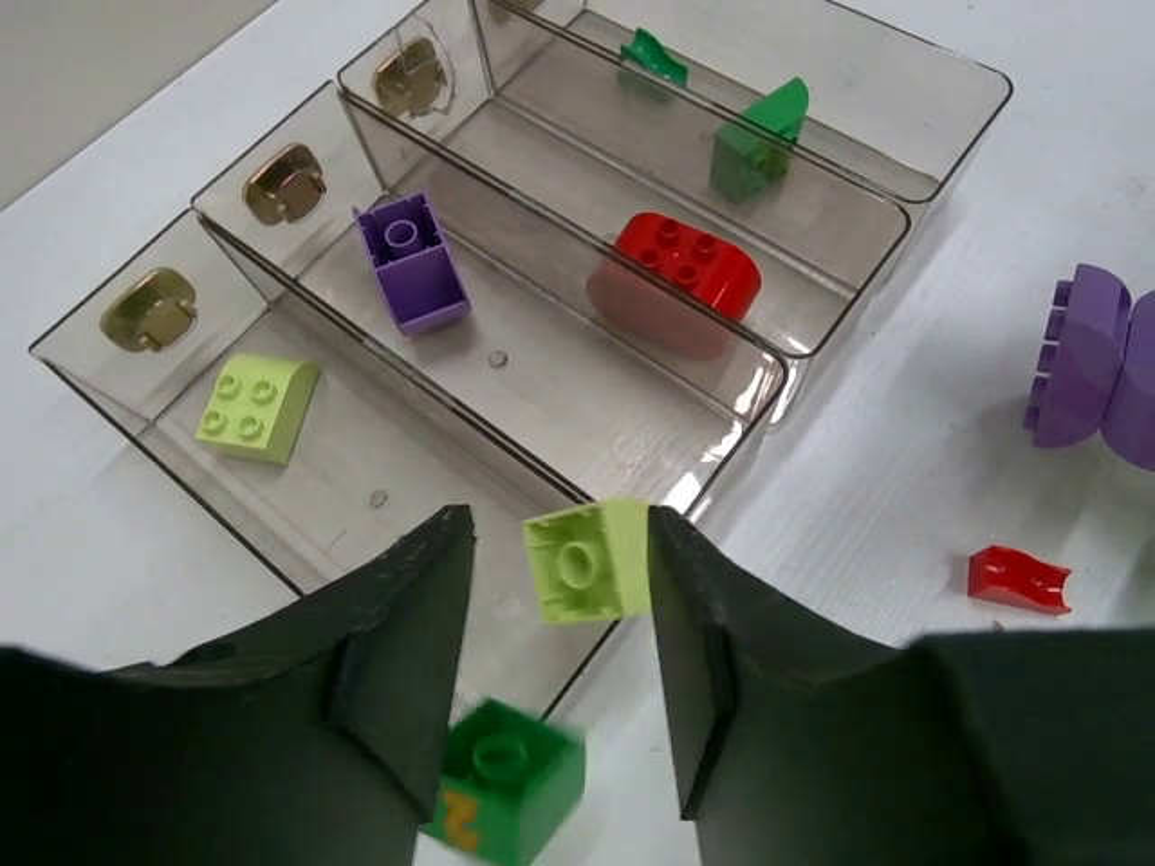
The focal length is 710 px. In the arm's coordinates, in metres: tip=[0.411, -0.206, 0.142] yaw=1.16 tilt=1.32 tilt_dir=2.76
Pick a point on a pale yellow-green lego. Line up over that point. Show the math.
Pale yellow-green lego: pixel (587, 560)
Spot straight below the gripper: (577, 577)
Error right in the picture ≈ 0.003 m
Error up in the picture ≈ 0.003 m
Picture right, in the arm's axes = (cos(yaw), sin(yaw)) = (cos(1.16), sin(1.16)) = (0.399, 0.917)
Picture up, in the arm's axes = (-sin(yaw), cos(yaw)) = (-0.917, 0.399)
Move = error right * picture right + error up * picture up = 0.003 * (0.399, 0.917) + 0.003 * (-0.917, 0.399) = (-0.002, 0.004) m
Goal = tip + move = (0.411, -0.206) + (-0.002, 0.004) = (0.409, -0.202) m
Length of the move = sqrt((-0.002)^2 + 0.004^2) = 0.004 m
Lined up to begin with (within 0.02 m)? 0.004 < 0.02, so yes
